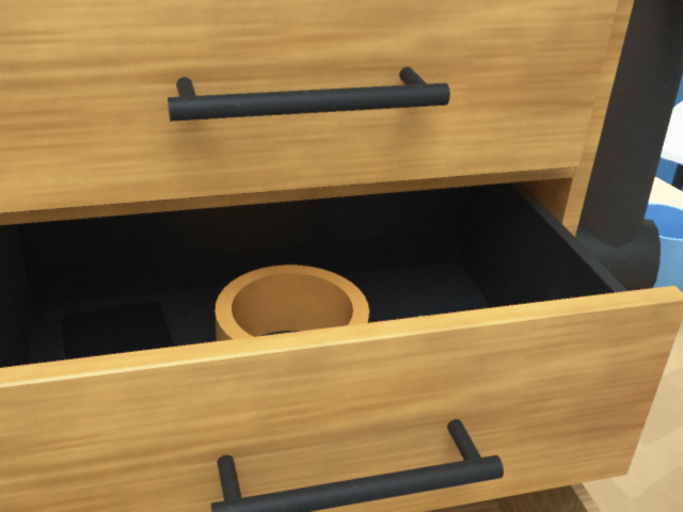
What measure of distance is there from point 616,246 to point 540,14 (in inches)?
15.02

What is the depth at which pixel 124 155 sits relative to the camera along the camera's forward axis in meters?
0.397

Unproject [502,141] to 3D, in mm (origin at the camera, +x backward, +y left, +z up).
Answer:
(-453, -91, 65)

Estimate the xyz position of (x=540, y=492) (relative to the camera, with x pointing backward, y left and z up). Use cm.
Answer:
(-54.4, -13.5, -16.1)

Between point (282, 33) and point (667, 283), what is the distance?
631 millimetres

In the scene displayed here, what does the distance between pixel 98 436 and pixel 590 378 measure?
0.790 feet

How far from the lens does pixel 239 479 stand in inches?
14.91

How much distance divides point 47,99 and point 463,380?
0.782 feet

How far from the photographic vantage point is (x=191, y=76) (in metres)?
0.385

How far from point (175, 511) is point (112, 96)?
20.1 cm

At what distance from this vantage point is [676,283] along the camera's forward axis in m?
0.872

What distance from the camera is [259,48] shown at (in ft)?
1.269

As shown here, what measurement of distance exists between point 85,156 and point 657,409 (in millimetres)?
575

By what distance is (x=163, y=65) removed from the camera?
37.8cm

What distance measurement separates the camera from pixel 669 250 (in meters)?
0.848

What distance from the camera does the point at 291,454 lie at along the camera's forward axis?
0.379 meters

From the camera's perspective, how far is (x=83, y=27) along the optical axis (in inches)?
14.14

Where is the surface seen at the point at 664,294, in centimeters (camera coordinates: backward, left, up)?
(-39.5, -15.8, -1.9)
